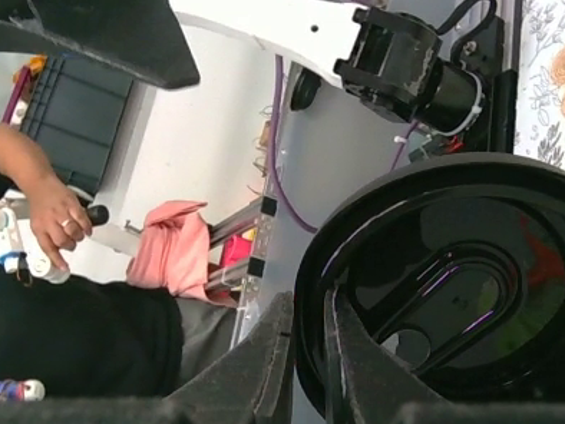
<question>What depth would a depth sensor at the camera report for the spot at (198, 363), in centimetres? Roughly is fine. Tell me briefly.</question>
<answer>Its depth is about 109 cm.</answer>
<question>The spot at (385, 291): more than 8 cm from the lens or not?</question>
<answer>Yes.</answer>
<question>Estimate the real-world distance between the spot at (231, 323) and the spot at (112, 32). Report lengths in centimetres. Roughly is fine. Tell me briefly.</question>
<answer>I get 91 cm.</answer>
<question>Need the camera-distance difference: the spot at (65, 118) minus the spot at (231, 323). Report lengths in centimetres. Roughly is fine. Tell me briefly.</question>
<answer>About 118 cm further away.</answer>
